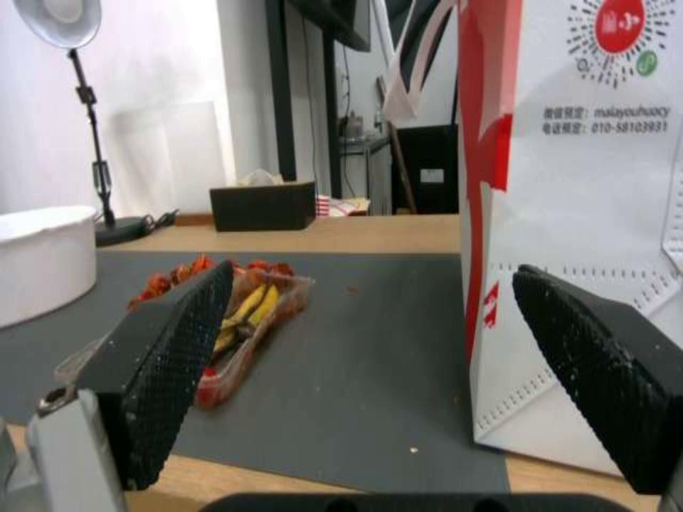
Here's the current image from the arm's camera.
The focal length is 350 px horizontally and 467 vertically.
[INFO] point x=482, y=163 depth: 21.7 cm
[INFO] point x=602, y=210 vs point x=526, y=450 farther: Point x=526, y=450
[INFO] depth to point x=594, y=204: 17.4 cm
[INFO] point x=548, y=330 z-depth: 10.5 cm
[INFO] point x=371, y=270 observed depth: 54.7 cm
